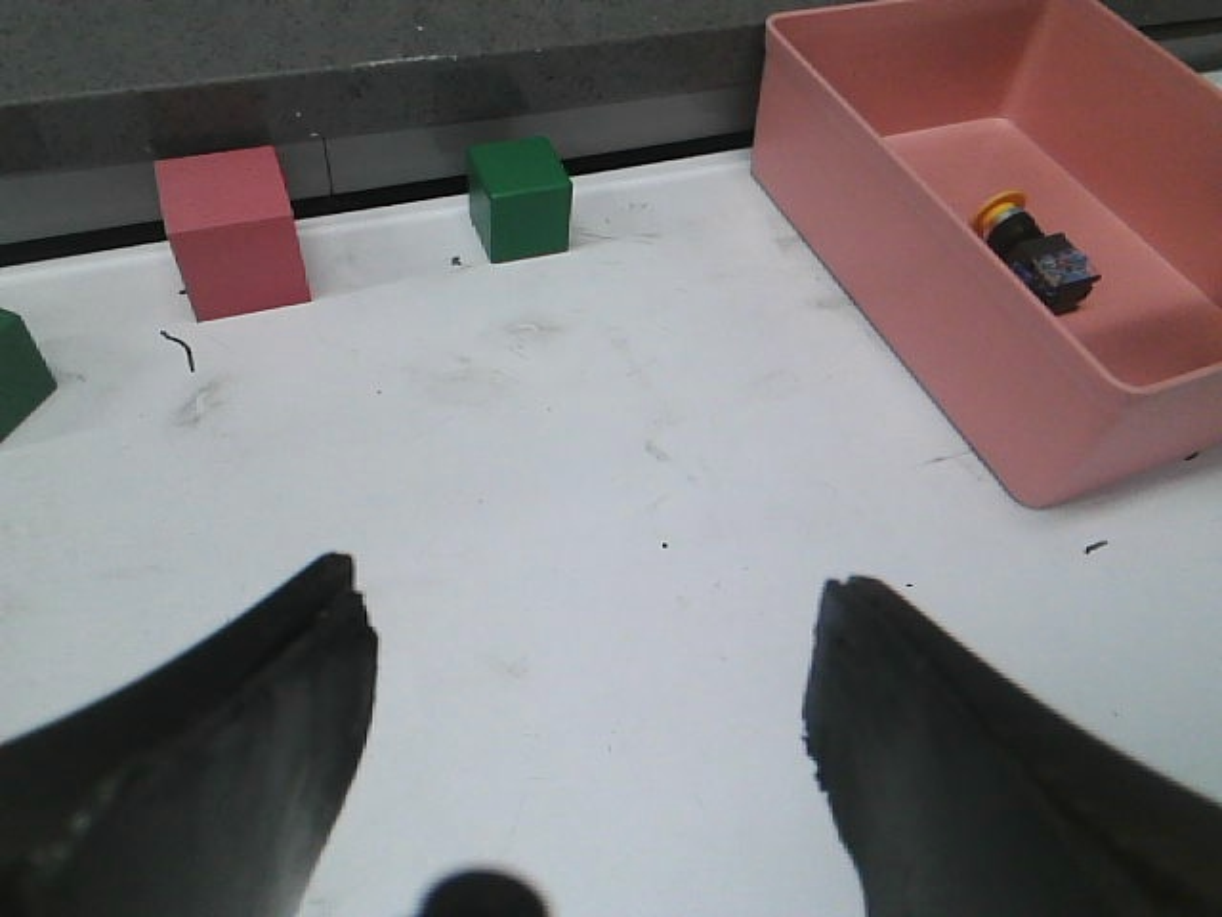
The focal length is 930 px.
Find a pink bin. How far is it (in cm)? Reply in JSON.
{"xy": [905, 109], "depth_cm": 64.7}
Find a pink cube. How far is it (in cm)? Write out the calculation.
Pixel: (226, 211)
Edge pixels: (213, 152), (249, 311)
Size in the image = √((249 − 213)² + (311 − 152)²) = 163 px
Real size ≈ 8.3 cm
Depth = focal length × real size / size in the image = 930 × 8.3 / 163 = 47.4 cm
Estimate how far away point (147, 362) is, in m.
0.477
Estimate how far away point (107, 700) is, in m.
0.077
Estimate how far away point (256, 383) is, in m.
0.475
